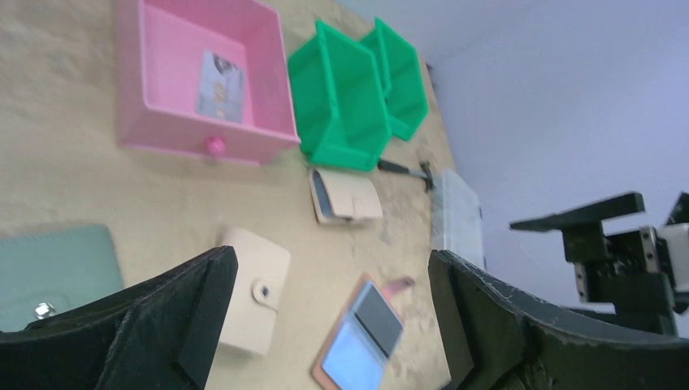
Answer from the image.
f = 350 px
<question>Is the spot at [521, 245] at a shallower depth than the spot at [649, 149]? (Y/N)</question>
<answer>N</answer>
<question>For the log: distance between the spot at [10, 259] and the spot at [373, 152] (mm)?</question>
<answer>401 mm</answer>
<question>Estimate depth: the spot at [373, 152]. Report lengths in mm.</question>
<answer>515 mm</answer>
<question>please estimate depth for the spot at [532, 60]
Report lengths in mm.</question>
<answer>795 mm</answer>
